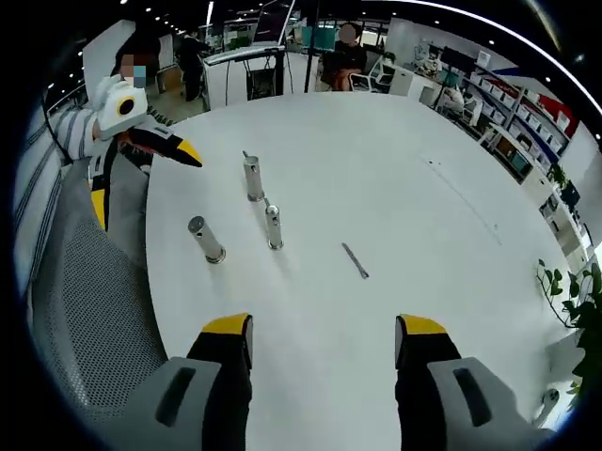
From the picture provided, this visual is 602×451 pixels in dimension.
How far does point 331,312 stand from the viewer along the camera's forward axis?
0.643 feet

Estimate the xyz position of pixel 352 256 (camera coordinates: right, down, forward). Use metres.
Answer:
(0.046, 0.033, 0.236)

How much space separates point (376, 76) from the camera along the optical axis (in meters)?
2.444

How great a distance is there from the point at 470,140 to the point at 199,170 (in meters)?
1.000

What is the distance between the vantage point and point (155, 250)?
0.679 ft

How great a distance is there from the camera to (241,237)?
0.235m

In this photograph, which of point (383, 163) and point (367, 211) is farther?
point (383, 163)

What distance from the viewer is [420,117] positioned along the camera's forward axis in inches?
23.80

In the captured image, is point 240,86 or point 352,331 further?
point 240,86

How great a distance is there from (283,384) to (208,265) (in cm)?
15.5

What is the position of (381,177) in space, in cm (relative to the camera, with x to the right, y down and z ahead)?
(12.1, -9.4, 33.3)

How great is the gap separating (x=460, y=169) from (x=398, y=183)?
27.2 centimetres

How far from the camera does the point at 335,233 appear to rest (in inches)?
9.96

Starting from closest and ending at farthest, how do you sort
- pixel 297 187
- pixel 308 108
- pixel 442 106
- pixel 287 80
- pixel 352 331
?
pixel 352 331 < pixel 297 187 < pixel 308 108 < pixel 287 80 < pixel 442 106

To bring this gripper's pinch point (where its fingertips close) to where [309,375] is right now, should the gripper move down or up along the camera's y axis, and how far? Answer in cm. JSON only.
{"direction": "down", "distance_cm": 7.9}

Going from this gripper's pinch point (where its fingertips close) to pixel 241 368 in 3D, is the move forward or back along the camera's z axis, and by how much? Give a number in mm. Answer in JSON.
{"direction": "back", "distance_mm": 63}

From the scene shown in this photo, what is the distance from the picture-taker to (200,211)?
9.88 inches

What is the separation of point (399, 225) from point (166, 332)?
13.17 inches

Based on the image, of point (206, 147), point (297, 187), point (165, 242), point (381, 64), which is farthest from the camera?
point (381, 64)

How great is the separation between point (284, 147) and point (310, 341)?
327mm

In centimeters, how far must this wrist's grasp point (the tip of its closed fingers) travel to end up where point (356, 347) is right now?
8.7

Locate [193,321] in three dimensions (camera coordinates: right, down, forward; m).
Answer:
(-0.129, 0.099, 0.169)

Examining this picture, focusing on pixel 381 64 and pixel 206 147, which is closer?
pixel 206 147

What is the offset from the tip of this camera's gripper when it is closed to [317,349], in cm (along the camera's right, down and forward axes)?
(0.0, 5.6, 4.7)

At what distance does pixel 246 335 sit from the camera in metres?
0.082

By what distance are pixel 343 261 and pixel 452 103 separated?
13.738 ft

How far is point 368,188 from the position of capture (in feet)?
1.017
